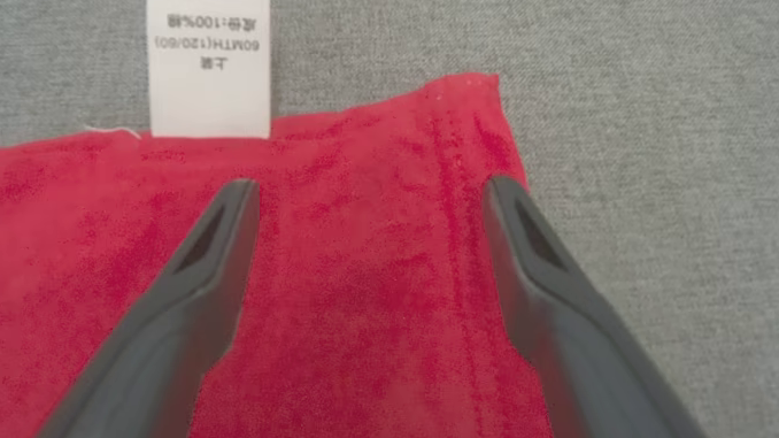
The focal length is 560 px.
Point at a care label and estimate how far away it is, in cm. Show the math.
Position in the image: (207, 23)
Opposite edges: (148, 62), (270, 62)
Size in the image = 270 - 148 = 122 px
Actual size ≈ 2.6 cm
Depth = focal length × actual size / size in the image = 560 × 2.6 / 122 = 11.9 cm
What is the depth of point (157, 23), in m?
0.117
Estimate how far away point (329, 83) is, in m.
0.146
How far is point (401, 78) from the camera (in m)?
0.148
